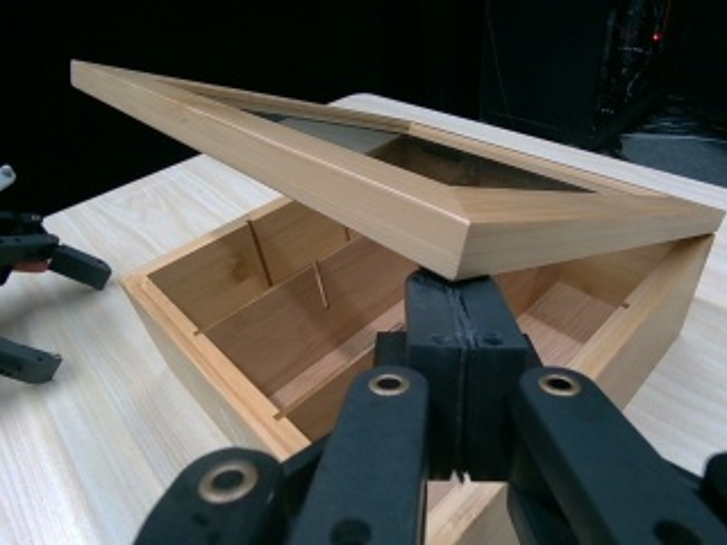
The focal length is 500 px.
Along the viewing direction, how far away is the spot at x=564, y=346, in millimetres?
288 millimetres.

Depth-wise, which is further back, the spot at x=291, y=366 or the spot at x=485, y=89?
The spot at x=485, y=89.

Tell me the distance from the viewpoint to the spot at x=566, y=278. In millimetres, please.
324 millimetres.

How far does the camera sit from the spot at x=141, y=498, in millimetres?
260 millimetres.

